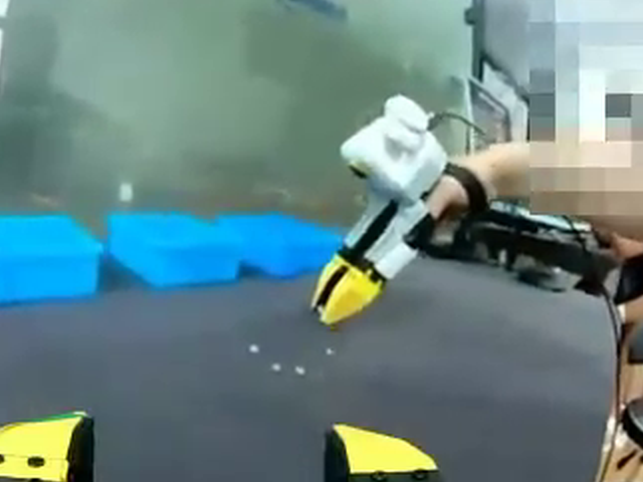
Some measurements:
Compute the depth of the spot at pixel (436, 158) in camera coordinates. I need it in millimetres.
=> That's 354 millimetres.
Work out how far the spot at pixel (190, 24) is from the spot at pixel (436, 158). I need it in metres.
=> 0.543 metres
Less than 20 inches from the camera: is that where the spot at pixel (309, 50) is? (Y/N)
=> N
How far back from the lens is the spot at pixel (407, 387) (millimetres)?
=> 298 millimetres or so.
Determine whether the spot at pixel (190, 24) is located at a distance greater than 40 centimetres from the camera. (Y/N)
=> Y
